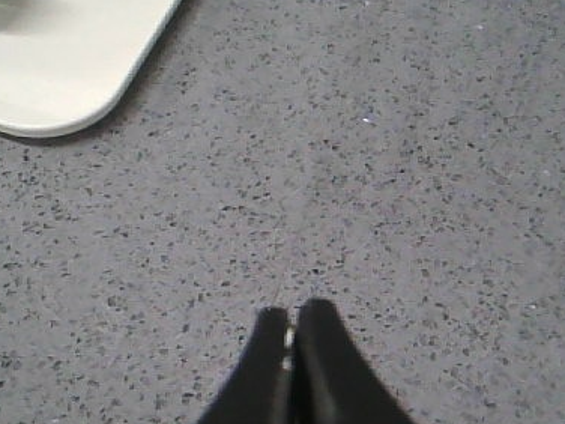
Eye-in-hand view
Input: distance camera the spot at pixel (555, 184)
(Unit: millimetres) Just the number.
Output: 317
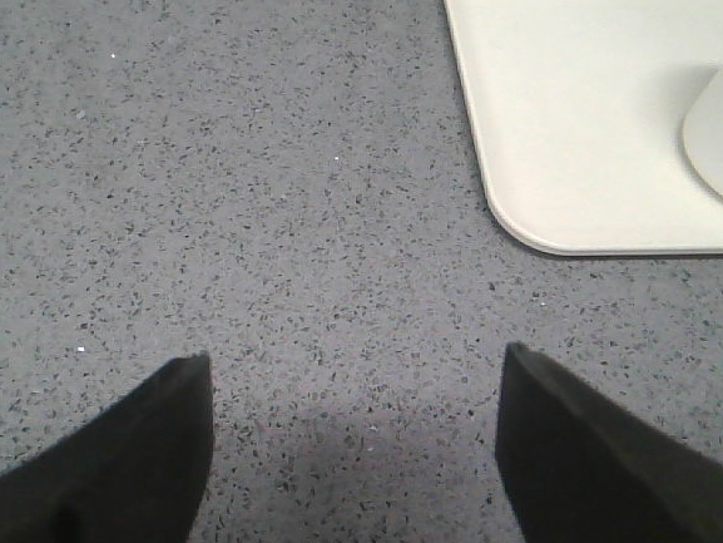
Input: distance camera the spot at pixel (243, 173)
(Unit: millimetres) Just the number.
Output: 295
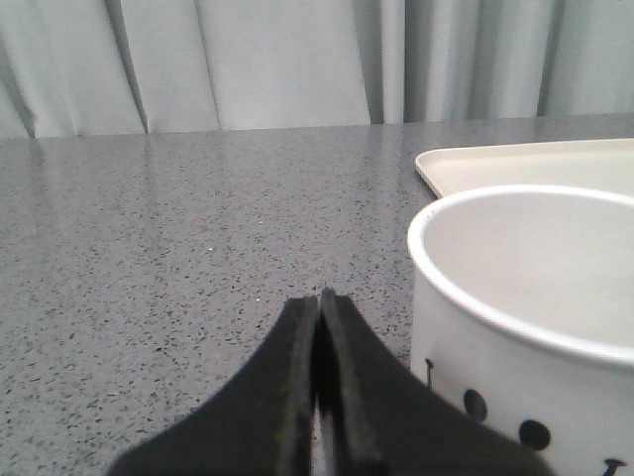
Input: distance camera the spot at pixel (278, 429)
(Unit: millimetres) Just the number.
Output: 64
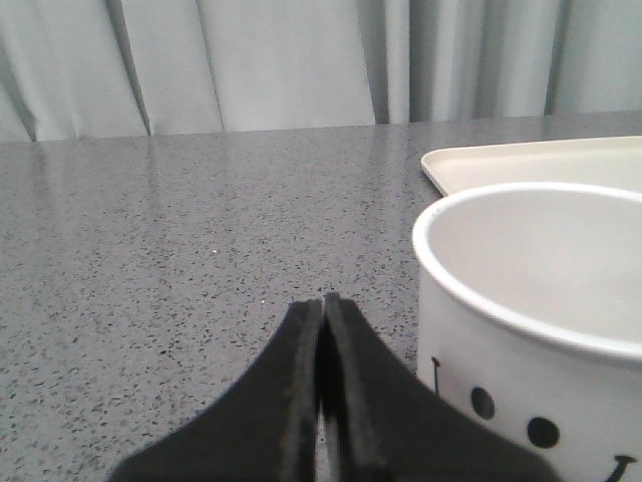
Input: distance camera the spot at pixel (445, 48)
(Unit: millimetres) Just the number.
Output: 588
